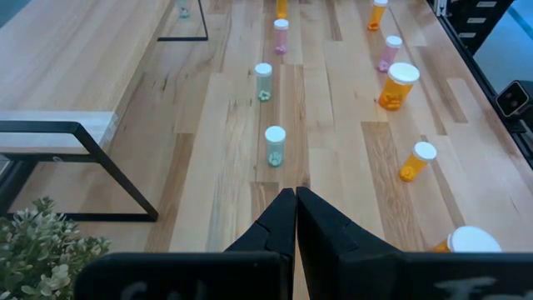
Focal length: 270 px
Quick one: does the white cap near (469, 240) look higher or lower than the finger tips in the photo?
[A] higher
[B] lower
B
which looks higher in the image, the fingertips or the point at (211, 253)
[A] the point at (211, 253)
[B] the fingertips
B
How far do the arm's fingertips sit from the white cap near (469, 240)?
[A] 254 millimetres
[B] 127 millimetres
A
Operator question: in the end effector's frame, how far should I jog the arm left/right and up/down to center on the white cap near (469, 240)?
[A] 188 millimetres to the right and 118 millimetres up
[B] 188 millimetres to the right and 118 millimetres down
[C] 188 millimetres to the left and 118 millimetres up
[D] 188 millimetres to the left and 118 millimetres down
B
